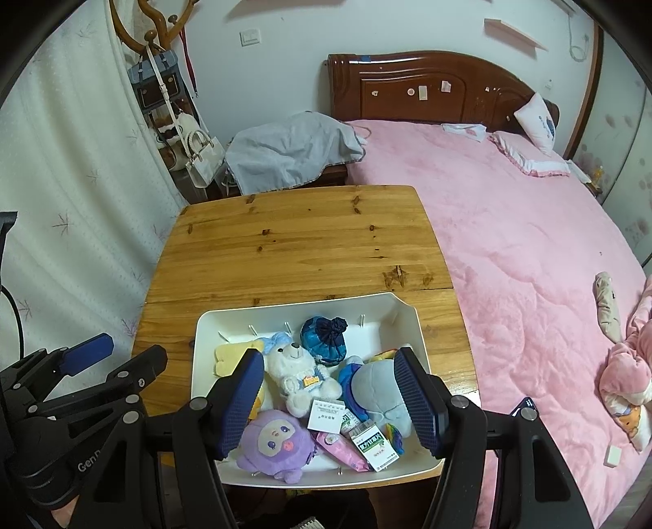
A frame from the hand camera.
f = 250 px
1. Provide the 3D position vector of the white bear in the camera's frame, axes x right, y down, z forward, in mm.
-40, 119, 318
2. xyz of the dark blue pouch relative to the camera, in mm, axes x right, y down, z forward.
-8, 76, 353
